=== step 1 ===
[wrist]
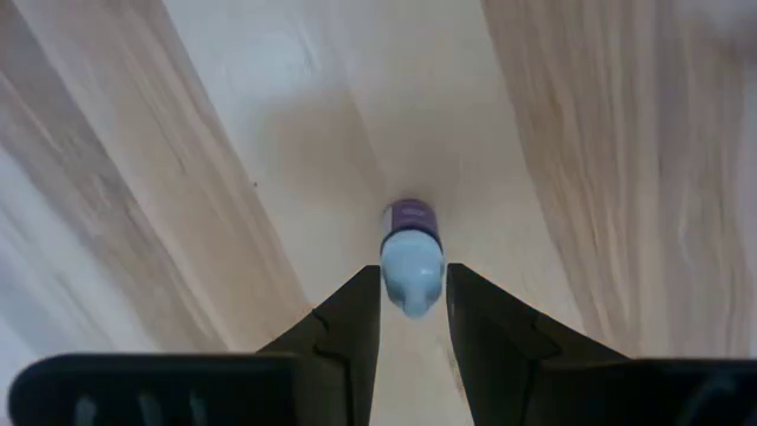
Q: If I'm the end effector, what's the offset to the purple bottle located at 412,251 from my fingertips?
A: The three-part move needed to put the fingertips on the purple bottle located at 412,251 is 0.2cm to the left, 1.1cm up and 0.2cm back.
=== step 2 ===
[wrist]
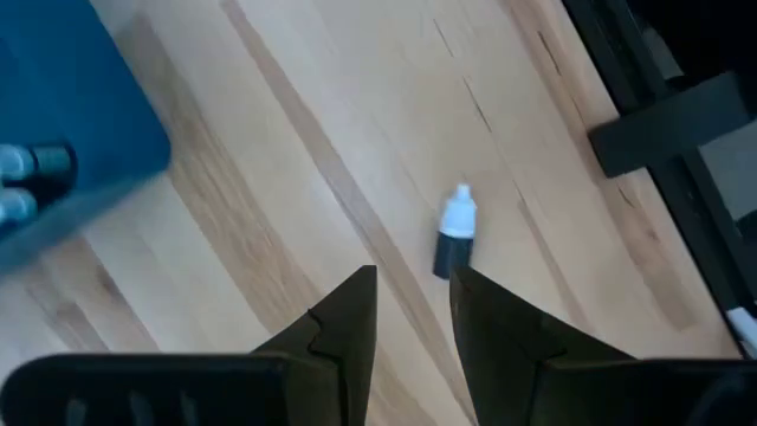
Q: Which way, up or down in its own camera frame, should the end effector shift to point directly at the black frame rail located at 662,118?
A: To aim directly at the black frame rail located at 662,118, the end effector must shift, in its own camera frame, up.
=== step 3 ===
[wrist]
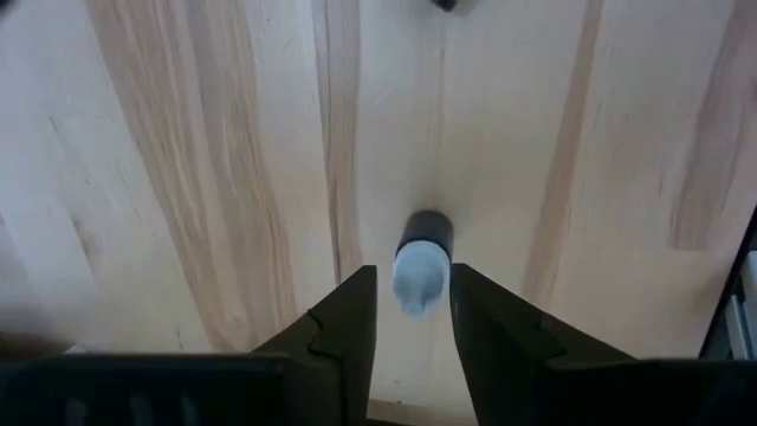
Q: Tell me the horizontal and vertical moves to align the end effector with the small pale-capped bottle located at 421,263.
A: The horizontal and vertical correction to target the small pale-capped bottle located at 421,263 is 0.1cm to the right and 0.5cm up.
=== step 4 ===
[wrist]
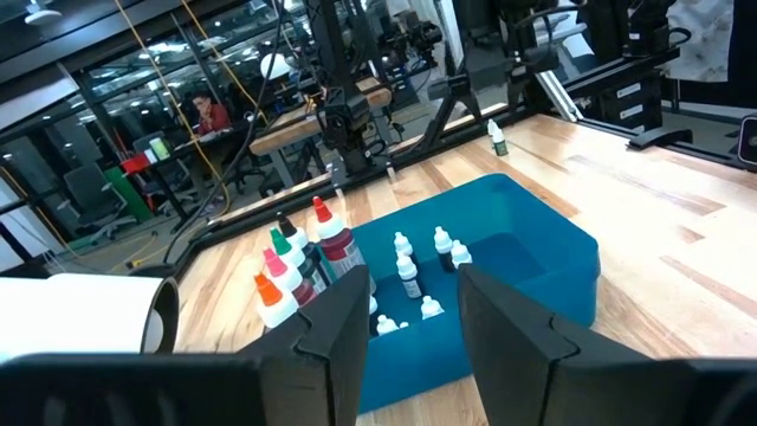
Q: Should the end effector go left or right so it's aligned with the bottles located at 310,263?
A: The lateral correction needed for the bottles located at 310,263 is to the left.
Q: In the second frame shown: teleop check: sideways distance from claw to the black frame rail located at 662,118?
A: Lining my fingers up with the black frame rail located at 662,118 takes a sideways move of 11.5cm to the right.
